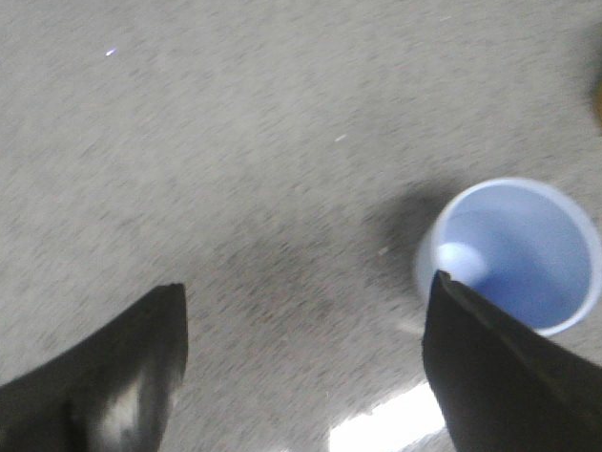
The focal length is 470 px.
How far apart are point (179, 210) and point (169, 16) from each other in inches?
6.50

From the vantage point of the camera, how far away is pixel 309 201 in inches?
13.53

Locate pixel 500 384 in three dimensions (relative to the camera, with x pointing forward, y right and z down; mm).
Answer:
(83, 35, 27)

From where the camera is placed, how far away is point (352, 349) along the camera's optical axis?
0.320 m

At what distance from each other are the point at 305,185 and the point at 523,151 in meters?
0.166

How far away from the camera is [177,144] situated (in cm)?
35.4

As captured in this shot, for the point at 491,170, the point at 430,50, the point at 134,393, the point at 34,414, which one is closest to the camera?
the point at 34,414

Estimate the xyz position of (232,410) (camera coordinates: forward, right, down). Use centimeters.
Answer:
(31.2, -4.5, 11.9)

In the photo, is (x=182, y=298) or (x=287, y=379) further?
(x=287, y=379)

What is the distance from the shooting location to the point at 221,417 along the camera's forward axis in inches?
12.27

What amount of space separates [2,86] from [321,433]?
1.149 ft

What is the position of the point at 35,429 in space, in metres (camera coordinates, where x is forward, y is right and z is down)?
(0.062, -0.034, 0.026)

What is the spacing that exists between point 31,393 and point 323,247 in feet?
0.895

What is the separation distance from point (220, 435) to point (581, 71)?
37.8 cm

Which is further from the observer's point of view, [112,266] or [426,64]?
[426,64]

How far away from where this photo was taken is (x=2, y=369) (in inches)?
12.57

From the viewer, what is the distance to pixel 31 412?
6.4 cm

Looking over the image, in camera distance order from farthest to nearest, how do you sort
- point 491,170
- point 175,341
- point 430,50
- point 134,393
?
point 430,50 → point 491,170 → point 175,341 → point 134,393

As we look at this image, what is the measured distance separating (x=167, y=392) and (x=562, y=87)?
377 millimetres

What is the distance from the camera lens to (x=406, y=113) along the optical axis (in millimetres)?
359

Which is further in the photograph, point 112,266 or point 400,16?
point 400,16

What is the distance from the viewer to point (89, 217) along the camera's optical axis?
342 mm

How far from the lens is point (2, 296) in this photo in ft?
1.082
